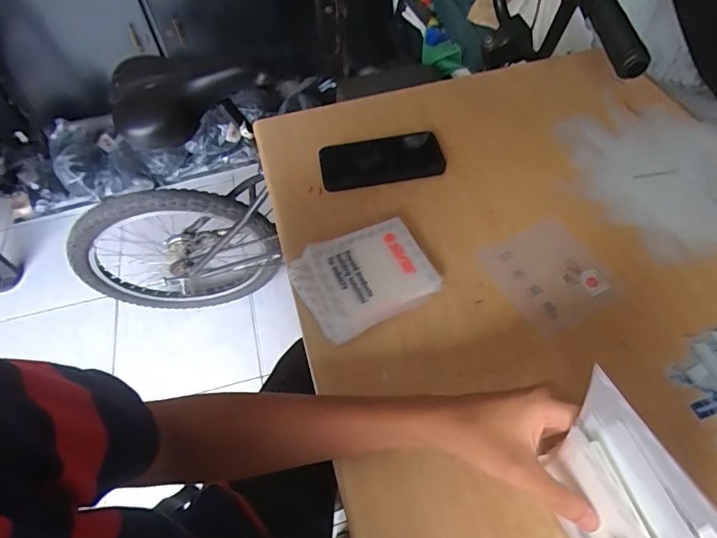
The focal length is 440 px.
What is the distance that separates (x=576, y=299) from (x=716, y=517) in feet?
0.914

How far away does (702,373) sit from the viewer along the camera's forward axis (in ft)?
1.280

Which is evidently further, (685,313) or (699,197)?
(699,197)

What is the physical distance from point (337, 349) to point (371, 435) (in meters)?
0.109

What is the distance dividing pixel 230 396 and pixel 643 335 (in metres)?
0.385

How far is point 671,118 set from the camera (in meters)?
0.590

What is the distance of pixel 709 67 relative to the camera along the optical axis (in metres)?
0.722

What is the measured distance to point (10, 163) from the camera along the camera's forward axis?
1648 mm

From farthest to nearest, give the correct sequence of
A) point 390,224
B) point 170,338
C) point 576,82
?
point 170,338 → point 576,82 → point 390,224

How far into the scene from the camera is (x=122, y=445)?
0.317 m

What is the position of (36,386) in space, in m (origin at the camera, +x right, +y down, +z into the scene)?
(-0.199, 0.073, 0.274)

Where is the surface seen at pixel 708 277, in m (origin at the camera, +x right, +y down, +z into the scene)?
(0.358, 0.009, 0.449)

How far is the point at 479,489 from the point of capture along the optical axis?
0.352 meters

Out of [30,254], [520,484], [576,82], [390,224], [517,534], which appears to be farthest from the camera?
[30,254]

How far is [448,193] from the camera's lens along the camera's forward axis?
21.38 inches

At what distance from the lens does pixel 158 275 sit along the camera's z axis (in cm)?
117.8

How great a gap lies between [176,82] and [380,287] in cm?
47.9

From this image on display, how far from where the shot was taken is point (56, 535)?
221 mm

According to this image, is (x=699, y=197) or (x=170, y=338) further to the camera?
(x=170, y=338)

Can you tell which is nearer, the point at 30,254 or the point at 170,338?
the point at 170,338

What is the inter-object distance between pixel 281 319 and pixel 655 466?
4.002ft

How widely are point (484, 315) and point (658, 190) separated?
0.277m

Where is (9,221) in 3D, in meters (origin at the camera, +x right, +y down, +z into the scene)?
(-1.189, -0.159, 1.530)
